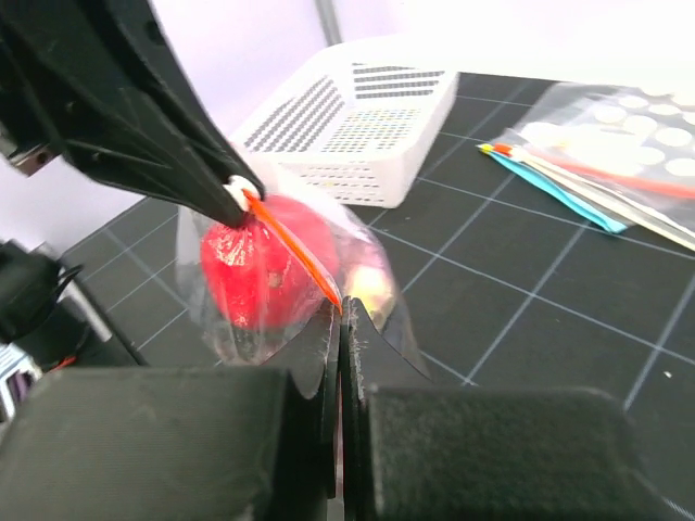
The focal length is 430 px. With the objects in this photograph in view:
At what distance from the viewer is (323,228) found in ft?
0.679

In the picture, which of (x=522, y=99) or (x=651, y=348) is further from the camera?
(x=522, y=99)

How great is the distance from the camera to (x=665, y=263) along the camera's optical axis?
0.384 m

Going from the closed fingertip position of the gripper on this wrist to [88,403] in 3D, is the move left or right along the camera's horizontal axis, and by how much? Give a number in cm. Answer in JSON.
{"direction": "left", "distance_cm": 1.7}

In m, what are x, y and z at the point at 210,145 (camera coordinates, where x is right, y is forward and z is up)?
(-0.061, 0.185, 0.050)

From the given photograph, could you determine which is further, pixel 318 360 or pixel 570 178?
pixel 570 178

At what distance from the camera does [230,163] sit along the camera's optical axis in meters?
0.190

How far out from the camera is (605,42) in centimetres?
61.0

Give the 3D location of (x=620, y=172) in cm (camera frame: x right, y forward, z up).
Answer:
(30.5, 47.3, 9.9)

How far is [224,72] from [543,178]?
0.632 metres

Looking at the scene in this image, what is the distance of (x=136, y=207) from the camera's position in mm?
725

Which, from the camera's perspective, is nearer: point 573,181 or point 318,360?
point 318,360

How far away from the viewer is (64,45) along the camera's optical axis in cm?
13.9

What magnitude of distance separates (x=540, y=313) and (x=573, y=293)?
0.125 feet

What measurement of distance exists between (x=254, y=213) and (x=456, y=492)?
0.580 ft

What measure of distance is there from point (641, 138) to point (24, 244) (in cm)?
91.2

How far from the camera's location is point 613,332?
0.351m

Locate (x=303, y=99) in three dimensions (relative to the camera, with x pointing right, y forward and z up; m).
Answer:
(-0.074, 0.684, 0.259)

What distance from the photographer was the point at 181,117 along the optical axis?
17.7 cm

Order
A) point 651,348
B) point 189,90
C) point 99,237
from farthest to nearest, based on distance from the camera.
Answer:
point 99,237, point 651,348, point 189,90

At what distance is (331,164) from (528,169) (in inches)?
9.62

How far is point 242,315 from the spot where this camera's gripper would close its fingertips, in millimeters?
80

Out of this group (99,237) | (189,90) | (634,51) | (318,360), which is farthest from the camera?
(99,237)

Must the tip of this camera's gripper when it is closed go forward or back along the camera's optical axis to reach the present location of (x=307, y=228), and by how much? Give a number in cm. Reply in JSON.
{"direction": "forward", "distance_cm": 5.2}

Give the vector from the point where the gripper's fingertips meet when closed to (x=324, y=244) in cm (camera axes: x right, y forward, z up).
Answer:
(-0.9, 5.1, 2.5)

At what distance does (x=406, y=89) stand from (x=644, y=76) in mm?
345

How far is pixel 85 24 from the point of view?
5.63 inches
